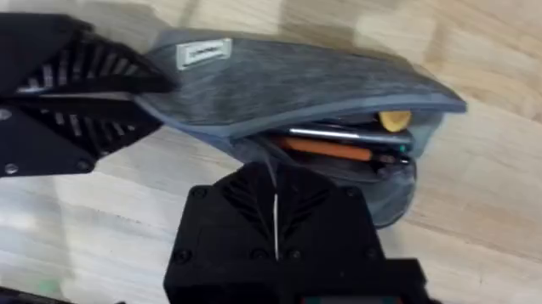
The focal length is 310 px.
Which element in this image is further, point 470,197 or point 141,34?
point 470,197

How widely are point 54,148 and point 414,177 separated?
0.25 m

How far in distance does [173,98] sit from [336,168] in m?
0.13

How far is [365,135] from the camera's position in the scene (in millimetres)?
240

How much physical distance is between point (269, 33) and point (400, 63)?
4.36 inches

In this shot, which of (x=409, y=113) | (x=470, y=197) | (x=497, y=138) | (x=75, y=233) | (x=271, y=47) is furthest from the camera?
(x=75, y=233)

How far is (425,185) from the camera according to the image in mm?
304

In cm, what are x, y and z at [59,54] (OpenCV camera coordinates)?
(-11.1, -5.1, 16.4)

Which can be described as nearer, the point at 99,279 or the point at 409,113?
the point at 409,113

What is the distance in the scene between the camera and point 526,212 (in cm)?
31.5

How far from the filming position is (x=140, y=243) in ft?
1.12

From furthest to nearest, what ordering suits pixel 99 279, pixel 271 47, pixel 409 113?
pixel 99 279
pixel 409 113
pixel 271 47

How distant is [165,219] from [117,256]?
0.260ft

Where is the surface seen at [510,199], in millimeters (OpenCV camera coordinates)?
(239, 48, 309)

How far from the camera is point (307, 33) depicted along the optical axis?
0.25 m

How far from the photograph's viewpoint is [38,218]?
329mm

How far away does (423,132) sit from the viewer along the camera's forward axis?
0.24 meters

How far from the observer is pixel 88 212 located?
324mm

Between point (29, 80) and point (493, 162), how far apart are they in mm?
363

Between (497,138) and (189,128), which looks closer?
(189,128)

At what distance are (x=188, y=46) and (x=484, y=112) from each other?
0.26 metres

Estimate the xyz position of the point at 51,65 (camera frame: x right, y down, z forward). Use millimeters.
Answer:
(-116, -46, 164)

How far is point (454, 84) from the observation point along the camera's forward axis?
0.26m
